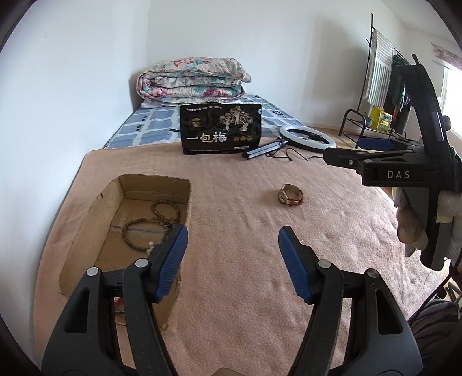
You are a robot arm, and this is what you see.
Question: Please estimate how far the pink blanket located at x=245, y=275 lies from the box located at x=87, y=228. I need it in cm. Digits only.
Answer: 26.9

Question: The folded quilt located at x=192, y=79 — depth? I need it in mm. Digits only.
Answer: 976

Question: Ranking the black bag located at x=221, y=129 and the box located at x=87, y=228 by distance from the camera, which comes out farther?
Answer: black bag

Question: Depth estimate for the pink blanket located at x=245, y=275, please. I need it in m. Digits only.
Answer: 0.246

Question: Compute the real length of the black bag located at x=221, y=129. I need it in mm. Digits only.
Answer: 237

